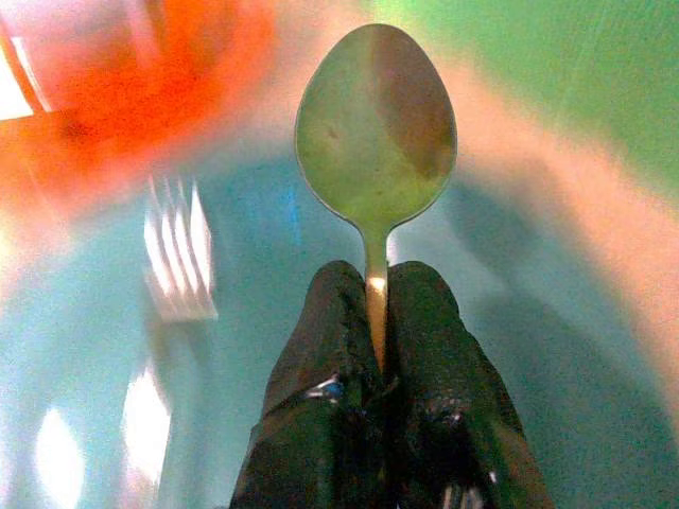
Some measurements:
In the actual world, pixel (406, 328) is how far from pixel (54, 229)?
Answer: 7.3in
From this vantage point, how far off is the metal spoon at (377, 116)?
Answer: 4.5in
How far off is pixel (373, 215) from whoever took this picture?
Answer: 4.4in
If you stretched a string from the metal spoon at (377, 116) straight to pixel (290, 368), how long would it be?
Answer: 3.0in
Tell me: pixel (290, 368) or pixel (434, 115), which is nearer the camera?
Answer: pixel (290, 368)
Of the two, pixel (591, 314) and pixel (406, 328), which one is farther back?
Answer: pixel (591, 314)
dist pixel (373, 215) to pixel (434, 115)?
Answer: 1.3in
